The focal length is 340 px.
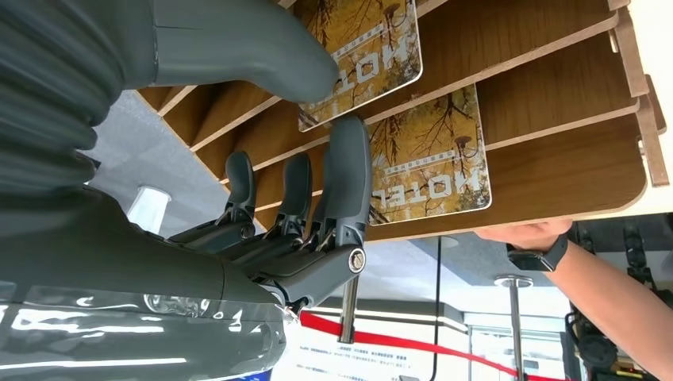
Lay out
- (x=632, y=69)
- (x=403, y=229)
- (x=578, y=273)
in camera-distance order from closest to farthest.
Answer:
(x=632, y=69)
(x=403, y=229)
(x=578, y=273)

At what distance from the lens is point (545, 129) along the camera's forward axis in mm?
114

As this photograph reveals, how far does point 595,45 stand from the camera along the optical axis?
11.2cm

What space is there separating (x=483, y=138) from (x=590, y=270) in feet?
1.379

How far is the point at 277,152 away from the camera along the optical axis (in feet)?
0.556

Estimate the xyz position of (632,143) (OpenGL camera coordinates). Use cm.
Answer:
(10.2, 1.8, -11.6)

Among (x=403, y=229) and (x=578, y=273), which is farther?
(x=578, y=273)

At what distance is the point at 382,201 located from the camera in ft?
0.465

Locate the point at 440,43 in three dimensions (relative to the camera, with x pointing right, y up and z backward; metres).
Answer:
(0.038, 0.055, -0.123)

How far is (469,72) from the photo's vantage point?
0.366 feet

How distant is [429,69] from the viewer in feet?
0.400

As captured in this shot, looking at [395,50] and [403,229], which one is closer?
[395,50]

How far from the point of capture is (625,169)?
11.4 centimetres

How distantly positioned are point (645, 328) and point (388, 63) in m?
0.527

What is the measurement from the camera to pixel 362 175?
131 mm

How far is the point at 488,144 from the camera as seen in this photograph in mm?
124

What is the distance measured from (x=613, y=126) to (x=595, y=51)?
2.9cm

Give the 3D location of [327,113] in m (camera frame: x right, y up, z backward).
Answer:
(-0.003, 0.028, -0.120)

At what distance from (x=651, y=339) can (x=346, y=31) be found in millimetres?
543

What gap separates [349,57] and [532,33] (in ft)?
0.182

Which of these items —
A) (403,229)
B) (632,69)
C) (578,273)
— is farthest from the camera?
(578,273)

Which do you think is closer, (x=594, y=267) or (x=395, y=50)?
(x=395, y=50)

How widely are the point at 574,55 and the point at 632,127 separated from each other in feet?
0.106
